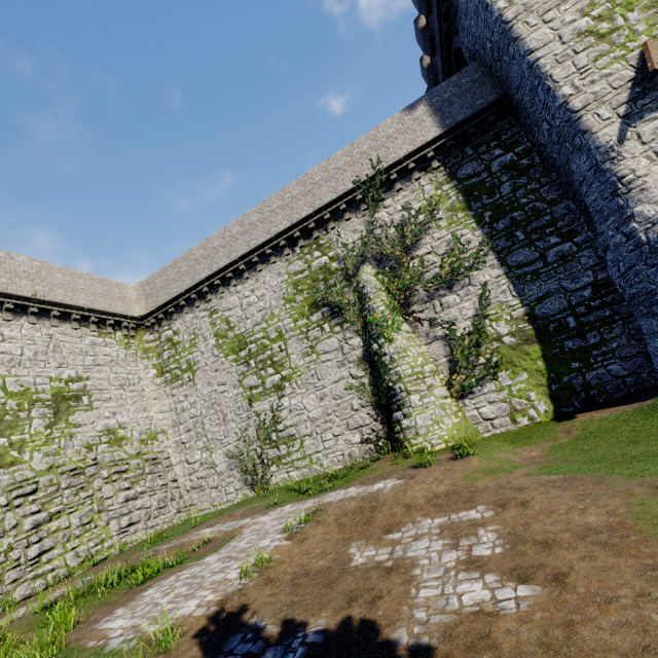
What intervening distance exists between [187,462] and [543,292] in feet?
68.8

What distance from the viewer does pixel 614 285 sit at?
1308 centimetres

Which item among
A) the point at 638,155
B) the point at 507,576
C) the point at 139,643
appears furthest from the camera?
the point at 638,155

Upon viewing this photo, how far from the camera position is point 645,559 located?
177 inches

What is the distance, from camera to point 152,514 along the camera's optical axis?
676 inches

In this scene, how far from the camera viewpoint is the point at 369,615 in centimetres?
507

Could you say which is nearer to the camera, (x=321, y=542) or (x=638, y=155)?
(x=321, y=542)

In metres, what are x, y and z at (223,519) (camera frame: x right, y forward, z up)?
(-4.45, 13.90, -8.06)

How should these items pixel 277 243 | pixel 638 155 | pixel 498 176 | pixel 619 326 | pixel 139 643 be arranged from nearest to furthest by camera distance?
1. pixel 139 643
2. pixel 638 155
3. pixel 619 326
4. pixel 498 176
5. pixel 277 243

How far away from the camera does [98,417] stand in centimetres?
1775

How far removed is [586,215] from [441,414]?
10.2 m

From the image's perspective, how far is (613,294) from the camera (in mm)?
13047

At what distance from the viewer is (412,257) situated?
15.8 m

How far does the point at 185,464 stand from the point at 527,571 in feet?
64.2

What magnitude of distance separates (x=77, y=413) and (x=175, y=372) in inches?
216

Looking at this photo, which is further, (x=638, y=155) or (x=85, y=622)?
(x=638, y=155)

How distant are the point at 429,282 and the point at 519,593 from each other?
1259 centimetres

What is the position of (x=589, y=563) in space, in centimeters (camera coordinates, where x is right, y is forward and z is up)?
(371, 468, -334)

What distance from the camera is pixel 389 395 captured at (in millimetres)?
15266

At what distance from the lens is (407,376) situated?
48.0 feet

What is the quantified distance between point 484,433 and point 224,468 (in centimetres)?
1397

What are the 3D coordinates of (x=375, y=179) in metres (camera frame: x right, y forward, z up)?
(2.43, 17.08, 7.77)

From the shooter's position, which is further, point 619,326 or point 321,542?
point 619,326
